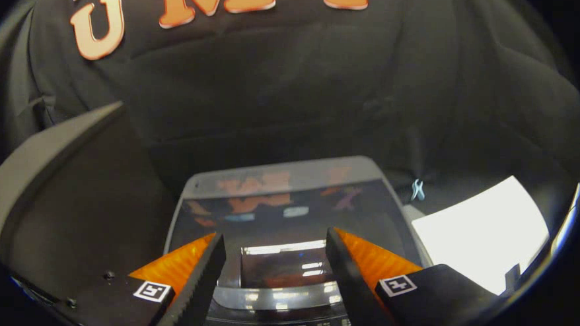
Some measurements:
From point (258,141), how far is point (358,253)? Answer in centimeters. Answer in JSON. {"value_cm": 70}
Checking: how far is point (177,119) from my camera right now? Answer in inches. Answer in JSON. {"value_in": 27}
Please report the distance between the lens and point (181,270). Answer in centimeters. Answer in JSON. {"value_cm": 9}
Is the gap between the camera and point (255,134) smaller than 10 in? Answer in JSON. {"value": false}
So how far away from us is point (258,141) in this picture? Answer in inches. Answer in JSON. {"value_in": 31}
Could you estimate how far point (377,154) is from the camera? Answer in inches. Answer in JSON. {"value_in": 36}
